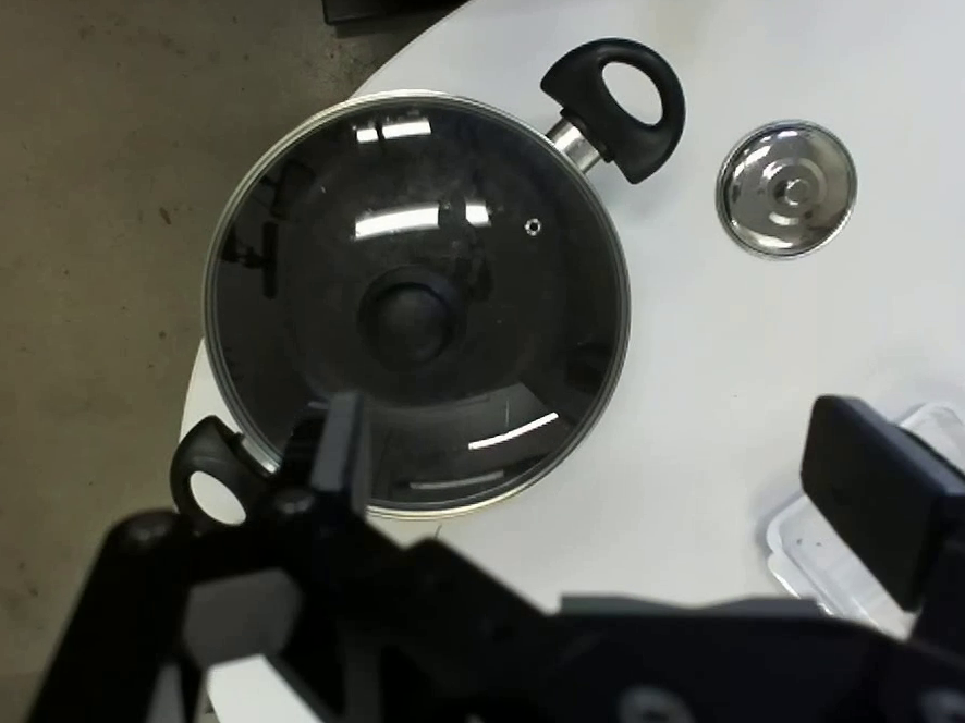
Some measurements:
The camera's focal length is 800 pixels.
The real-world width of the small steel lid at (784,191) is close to 9.1 centimetres.
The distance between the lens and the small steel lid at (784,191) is 53.5 centimetres.
